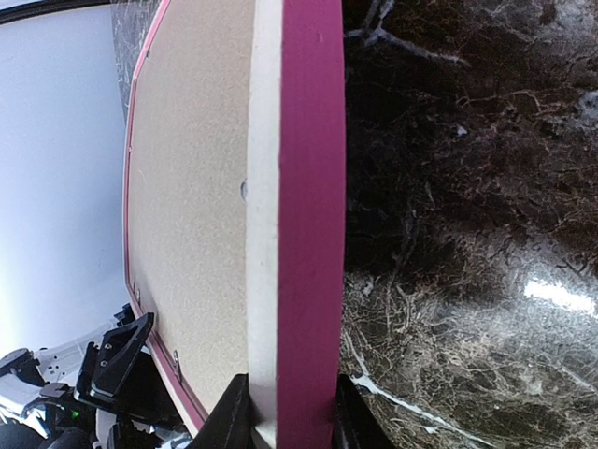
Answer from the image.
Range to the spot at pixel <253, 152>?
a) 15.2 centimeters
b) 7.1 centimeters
b
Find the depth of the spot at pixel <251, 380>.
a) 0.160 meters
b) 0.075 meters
b
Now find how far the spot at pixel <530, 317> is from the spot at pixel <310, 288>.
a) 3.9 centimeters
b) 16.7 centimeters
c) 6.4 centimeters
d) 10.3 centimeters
d
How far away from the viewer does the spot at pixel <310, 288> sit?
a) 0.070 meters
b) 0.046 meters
a
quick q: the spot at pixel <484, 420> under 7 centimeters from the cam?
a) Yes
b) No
b
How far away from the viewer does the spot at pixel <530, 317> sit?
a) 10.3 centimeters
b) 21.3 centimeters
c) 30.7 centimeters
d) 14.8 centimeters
a
